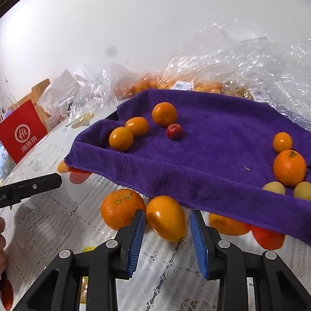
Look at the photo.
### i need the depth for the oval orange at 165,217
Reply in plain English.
The z-distance from the camera to the oval orange at 165,217 is 11.1 centimeters.

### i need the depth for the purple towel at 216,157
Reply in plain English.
The z-distance from the camera to the purple towel at 216,157 is 19.2 centimeters.

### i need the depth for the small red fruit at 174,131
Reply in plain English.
The z-distance from the camera to the small red fruit at 174,131 is 21.6 centimeters.

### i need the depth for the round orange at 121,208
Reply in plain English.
The z-distance from the camera to the round orange at 121,208 is 12.9 centimeters.

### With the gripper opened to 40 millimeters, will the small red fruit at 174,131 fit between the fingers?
yes

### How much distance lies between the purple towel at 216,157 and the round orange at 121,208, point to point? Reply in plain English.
The segment joining the purple towel at 216,157 and the round orange at 121,208 has a length of 12.9 centimeters.

